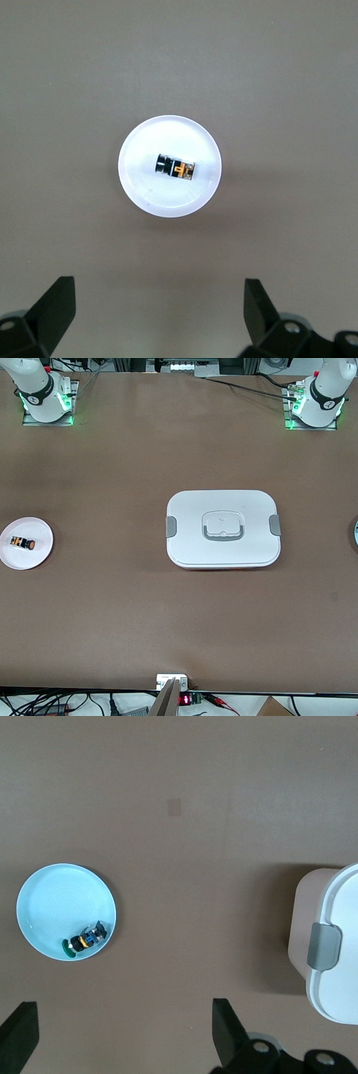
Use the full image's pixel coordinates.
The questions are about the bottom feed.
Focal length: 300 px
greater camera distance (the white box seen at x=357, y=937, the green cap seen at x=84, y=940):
green cap
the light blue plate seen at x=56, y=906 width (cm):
18.7
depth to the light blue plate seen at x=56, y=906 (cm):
55.7
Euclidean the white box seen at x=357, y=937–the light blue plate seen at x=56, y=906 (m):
0.480
